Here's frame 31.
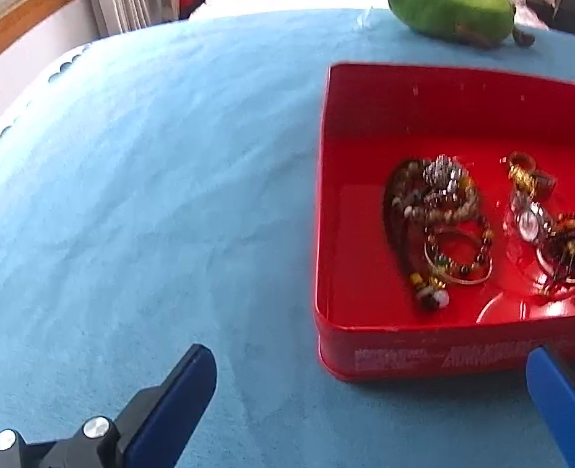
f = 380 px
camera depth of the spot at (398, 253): 240 millimeters.
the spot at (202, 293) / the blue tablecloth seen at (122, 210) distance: 121 millimeters.
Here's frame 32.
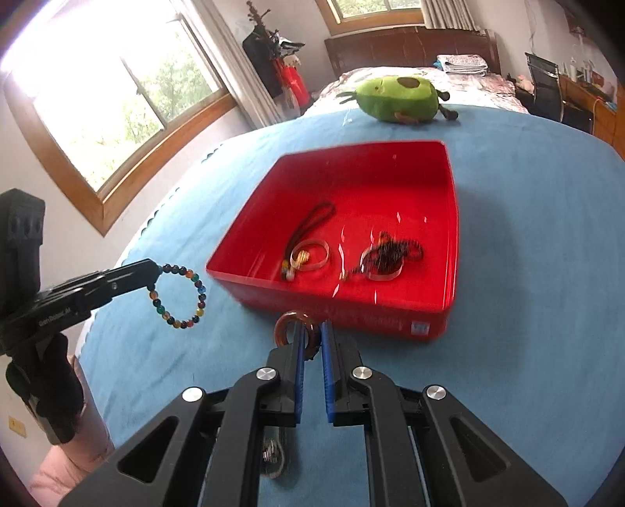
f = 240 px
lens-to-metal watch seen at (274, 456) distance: 169 millimeters.
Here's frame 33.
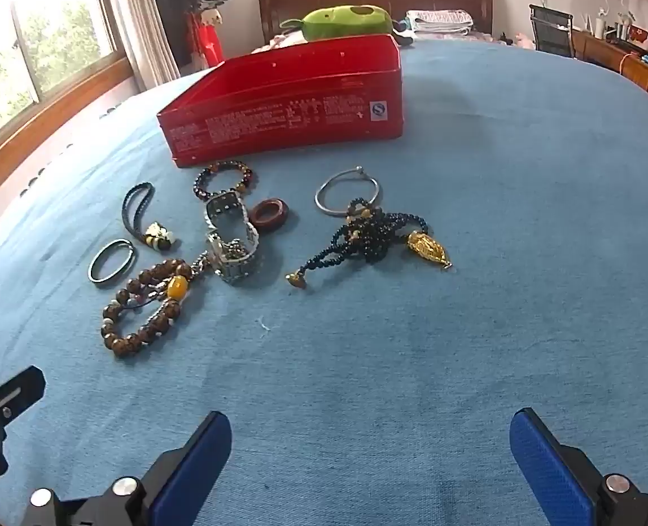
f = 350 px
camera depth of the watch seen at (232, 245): 225 millimeters.
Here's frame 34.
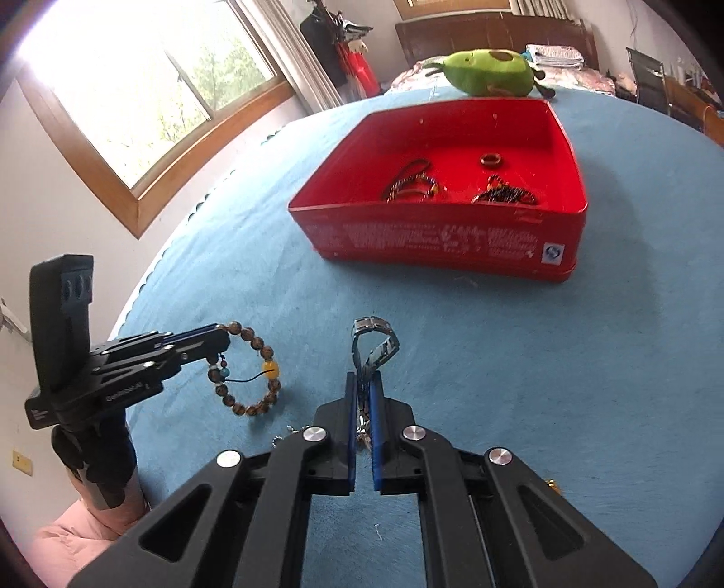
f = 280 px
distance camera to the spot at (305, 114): 1664 millimeters.
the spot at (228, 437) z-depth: 215 millimeters.
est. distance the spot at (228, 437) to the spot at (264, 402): 57 millimeters.
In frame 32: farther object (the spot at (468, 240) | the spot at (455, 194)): The spot at (468, 240).
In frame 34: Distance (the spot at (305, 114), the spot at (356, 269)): 2027 millimeters.
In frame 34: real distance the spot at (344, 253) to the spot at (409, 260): 65 millimeters.
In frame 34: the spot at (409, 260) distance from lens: 233 millimeters.
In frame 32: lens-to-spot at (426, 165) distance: 276 millimeters.
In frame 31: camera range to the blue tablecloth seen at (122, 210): 306 millimeters.
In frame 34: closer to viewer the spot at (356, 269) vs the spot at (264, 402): The spot at (264, 402).
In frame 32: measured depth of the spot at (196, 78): 1322 millimeters.
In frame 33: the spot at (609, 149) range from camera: 276 millimeters.
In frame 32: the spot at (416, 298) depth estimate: 218 millimeters.
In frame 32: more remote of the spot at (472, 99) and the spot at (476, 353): The spot at (472, 99).
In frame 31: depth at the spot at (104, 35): 1561 millimeters.
